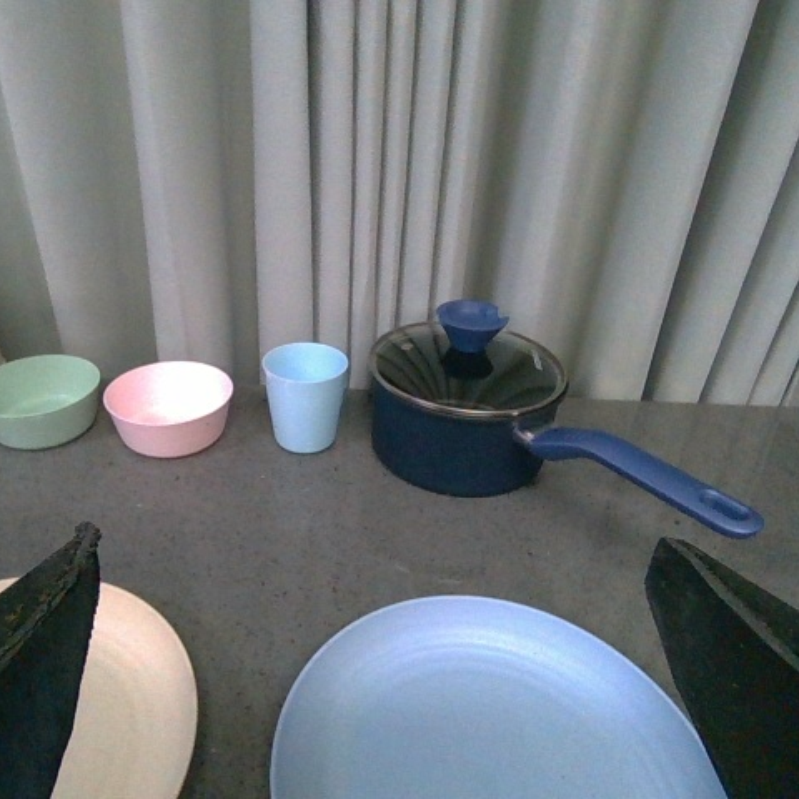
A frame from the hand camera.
<question>Is the light blue plate at pixel (458, 698) sitting left or right of the fingertips?</question>
<answer>right</answer>
<question>Is the cream-beige plate at pixel (137, 708) sitting left or right of the fingertips?</question>
<answer>left</answer>
<question>Is the long handle sitting left or right of the fingertips?</question>
<answer>right</answer>
<question>Range to the light blue plate at pixel (458, 698)? A rough figure will do.</question>
<answer>38 cm</answer>
<question>Which one, up or down in the camera frame, makes the tool point straight at the light blue plate at pixel (458, 698)?</question>
<answer>down</answer>
<question>In the approach direction, what's the distance between the fingertips and the cream-beige plate at pixel (137, 708)? A rough figure will do.</question>
<answer>16 cm</answer>
<question>How much does the wrist need to advance for the fingertips to be even with the long handle? A rough figure will do.</question>
<answer>26 cm</answer>
